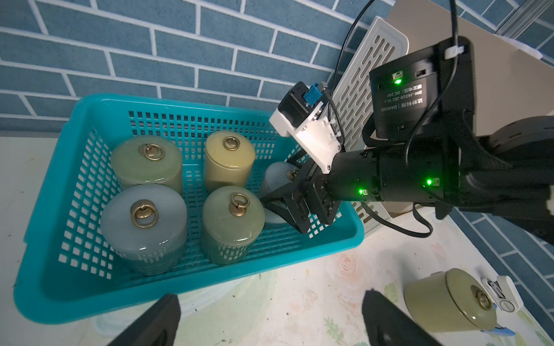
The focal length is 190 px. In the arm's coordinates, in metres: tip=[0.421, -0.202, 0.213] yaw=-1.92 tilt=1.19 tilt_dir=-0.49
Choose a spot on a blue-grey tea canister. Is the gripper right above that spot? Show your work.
Blue-grey tea canister: pixel (275, 177)
Where the gripper would land: (217, 333)
Offset right in the image ≈ 0.042 m
Offset up in the image ≈ 0.172 m
Image right, in the arm's axes = (cos(yaw), sin(yaw)) = (cos(-1.92), sin(-1.92)) = (-0.342, -0.940)
Image up, in the arm's axes = (-sin(yaw), cos(yaw)) = (0.940, -0.342)
Move = offset right × image right + offset up × image up = 0.042 × (-0.342, -0.940) + 0.172 × (0.940, -0.342) = (0.147, -0.098) m
Goal = tip + move = (0.421, -0.202) + (0.147, -0.098) = (0.568, -0.300) m
Length of the move = √(0.147² + (-0.098)²) = 0.177 m
Lined up (within 0.02 m)? 0.177 ≥ 0.02, so no
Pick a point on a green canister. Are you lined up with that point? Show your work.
Green canister: pixel (233, 221)
Where the gripper would land: (217, 333)
Offset right in the image ≈ -0.011 m, after correcting for the viewing angle (in raw pixels, the point is right of the landing spot)
Offset up in the image ≈ 0.096 m
Image right, in the arm's axes = (cos(yaw), sin(yaw)) = (cos(-1.92), sin(-1.92)) = (-0.342, -0.940)
Image up, in the arm's axes = (-sin(yaw), cos(yaw)) = (0.940, -0.342)
Move = offset right × image right + offset up × image up = -0.011 × (-0.342, -0.940) + 0.096 × (0.940, -0.342) = (0.094, -0.022) m
Goal = tip + move = (0.421, -0.202) + (0.094, -0.022) = (0.515, -0.224) m
Length of the move = √(0.094² + (-0.022)²) = 0.097 m
Lined up (within 0.02 m)? 0.097 ≥ 0.02, so no
